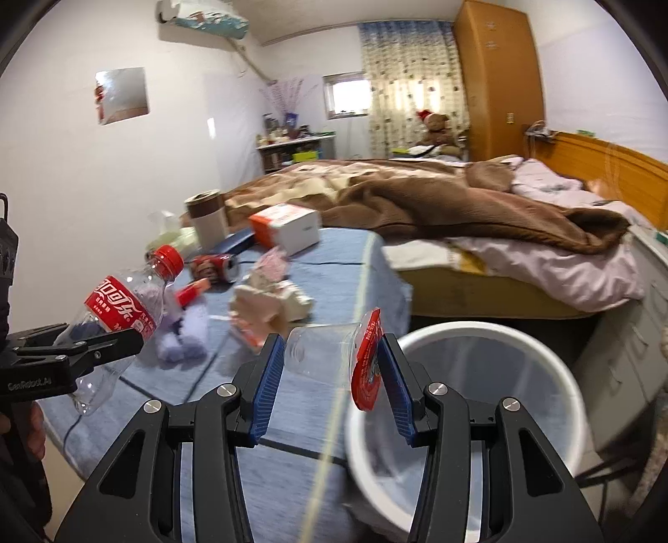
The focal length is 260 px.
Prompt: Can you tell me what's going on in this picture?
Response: In a bedroom with an unmade bed, a black gripper holds a clear plastic item with a red part by a white bin, while another gripper on the left holds a Coca-Cola bottle near a cluttered table.

Prompt: Estimate how far from the lens the white bin at column 502, row 365 is. Give it in inches.
Response: 9.7 inches

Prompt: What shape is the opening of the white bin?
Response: Round

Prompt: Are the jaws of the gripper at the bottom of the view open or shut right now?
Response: Partly open, around an item

Prompt: The surface at column 512, row 255 — depth (inches)?
Response: 20.3 inches

